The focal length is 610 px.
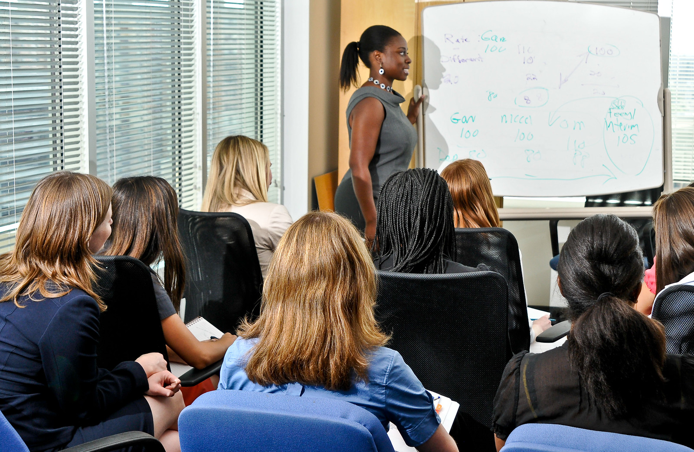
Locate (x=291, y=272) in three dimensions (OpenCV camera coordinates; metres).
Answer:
(-0.11, 0.09, 1.17)

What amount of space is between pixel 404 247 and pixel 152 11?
1.92m

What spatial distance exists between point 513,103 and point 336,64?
5.56 feet

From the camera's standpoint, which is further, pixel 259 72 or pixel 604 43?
pixel 259 72

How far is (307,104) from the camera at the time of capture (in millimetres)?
4191

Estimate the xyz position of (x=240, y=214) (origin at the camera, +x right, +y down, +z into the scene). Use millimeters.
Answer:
(-430, -48, 2486)

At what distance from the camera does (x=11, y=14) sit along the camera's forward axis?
2.10m

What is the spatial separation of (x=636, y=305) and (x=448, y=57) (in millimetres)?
1759

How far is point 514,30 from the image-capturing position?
3.24m

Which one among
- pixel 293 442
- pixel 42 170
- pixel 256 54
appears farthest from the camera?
pixel 256 54

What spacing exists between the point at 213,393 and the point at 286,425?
0.14 m

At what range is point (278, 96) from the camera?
13.8 feet

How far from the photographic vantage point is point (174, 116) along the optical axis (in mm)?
3174

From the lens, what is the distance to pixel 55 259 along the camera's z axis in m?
1.41

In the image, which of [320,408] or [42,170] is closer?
[320,408]

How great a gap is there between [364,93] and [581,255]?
6.58 feet

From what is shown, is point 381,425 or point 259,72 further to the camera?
point 259,72

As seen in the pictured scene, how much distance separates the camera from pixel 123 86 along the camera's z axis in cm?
274

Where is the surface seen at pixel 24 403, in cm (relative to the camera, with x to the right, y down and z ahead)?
(-69, 38, 131)

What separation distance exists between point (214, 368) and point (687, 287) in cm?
121

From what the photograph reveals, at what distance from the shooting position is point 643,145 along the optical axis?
3.27 metres

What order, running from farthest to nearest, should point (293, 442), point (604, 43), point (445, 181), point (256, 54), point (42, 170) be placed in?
point (256, 54) > point (604, 43) > point (42, 170) > point (445, 181) > point (293, 442)

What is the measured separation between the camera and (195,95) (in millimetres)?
3328
